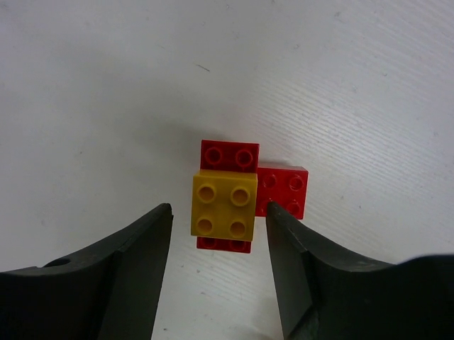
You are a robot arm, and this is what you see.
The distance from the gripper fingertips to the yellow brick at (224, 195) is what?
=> about 0.017 metres
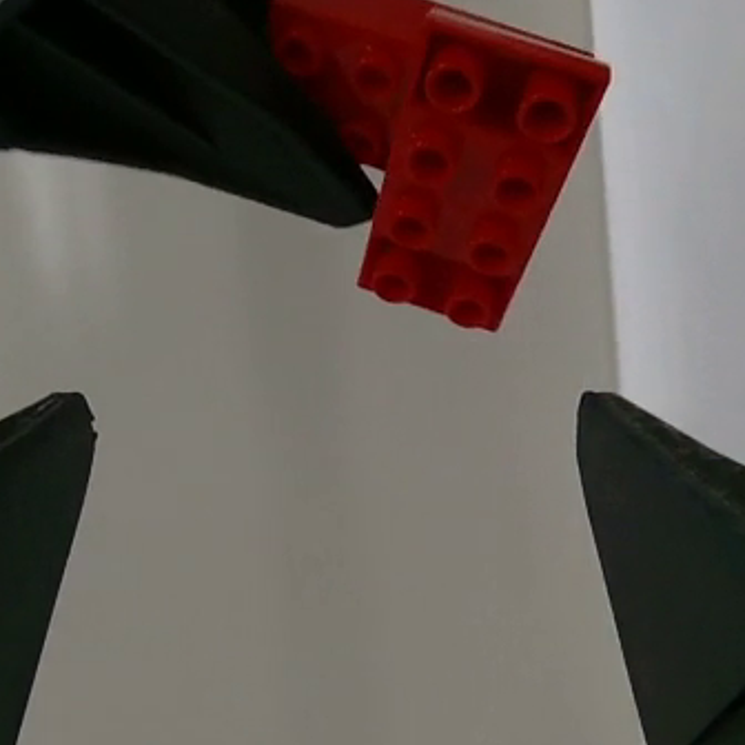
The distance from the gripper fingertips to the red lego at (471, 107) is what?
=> about 0.058 metres
